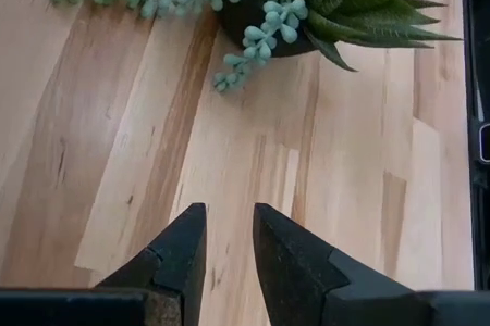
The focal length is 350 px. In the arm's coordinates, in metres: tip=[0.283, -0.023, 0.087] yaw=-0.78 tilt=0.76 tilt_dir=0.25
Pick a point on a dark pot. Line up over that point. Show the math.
Dark pot: pixel (241, 14)
Spot straight below the gripper: (140, 238)
Gap right in the picture ≈ 0.047 m
Gap up in the picture ≈ 0.136 m
Picture right, in the arm's axes = (cos(yaw), sin(yaw)) = (cos(-0.78), sin(-0.78)) = (0.711, -0.703)
Picture up, in the arm's axes = (-sin(yaw), cos(yaw)) = (0.703, 0.711)
Move = gap right · picture right + gap up · picture up = 0.047 · (0.711, -0.703) + 0.136 · (0.703, 0.711) = (0.129, 0.064) m
Goal = tip + move = (0.283, -0.023) + (0.129, 0.064) = (0.412, 0.041) m
Length of the move = √(0.129² + 0.064²) = 0.144 m
Already lined up (within 0.02 m)? 0.144 ≥ 0.02, so no
